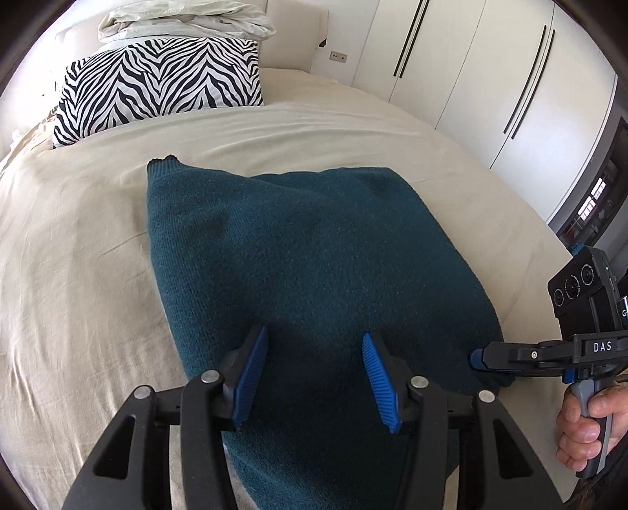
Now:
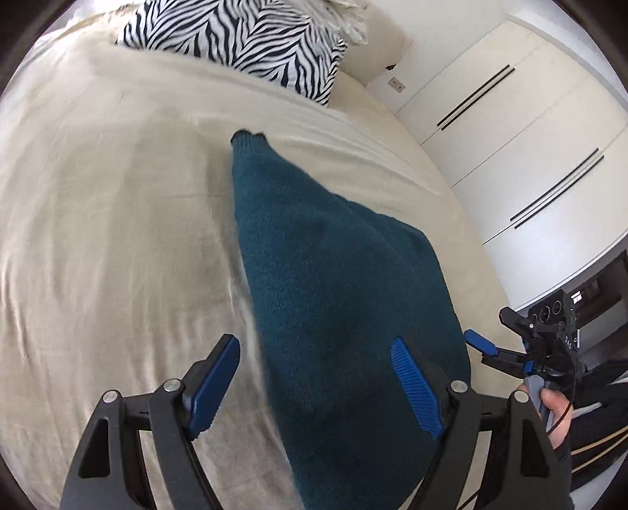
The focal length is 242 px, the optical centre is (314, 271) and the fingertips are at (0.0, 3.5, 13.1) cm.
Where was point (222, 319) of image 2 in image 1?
[161, 341]
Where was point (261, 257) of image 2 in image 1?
[160, 275]
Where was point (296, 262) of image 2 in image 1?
[186, 270]
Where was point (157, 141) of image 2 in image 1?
[91, 213]
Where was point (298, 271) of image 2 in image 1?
[188, 279]
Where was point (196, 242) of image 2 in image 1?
[131, 281]
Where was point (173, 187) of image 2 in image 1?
[108, 244]
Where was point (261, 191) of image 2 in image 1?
[159, 210]
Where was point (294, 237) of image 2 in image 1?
[183, 245]
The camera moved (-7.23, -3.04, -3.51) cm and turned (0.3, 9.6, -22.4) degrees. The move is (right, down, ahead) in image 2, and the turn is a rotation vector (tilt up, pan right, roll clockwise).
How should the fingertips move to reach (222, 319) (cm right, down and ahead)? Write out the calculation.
Same point in image 1: (161, 341)
Lens distortion: too large to triangulate
Depth by eye ≈ 14.4 cm
Right of the camera ≈ -5.9 cm
Down from the camera ≈ 3.1 cm
Offset = (right, down, depth) - fingertips = (-5.9, 3.1, 14.4) - (0.0, 3.5, 13.1) = (-5.9, -0.4, 1.3) cm
Between the fingers? no
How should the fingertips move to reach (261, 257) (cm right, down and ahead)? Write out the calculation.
Same point in image 1: (160, 275)
Lens distortion: too large to triangulate
Depth by eye ≈ 15.1 cm
Right of the camera = (x - centre x) * depth / focal length = (261 - 314) * 15.1 / 242 = -3.3 cm
Down from the camera = (y - centre y) * depth / focal length = (257 - 271) * 15.1 / 242 = -0.9 cm
Offset = (right, down, depth) - fingertips = (-3.3, -0.9, 15.1) - (0.0, 3.5, 13.1) = (-3.3, -4.4, 2.0) cm
Between the fingers? no
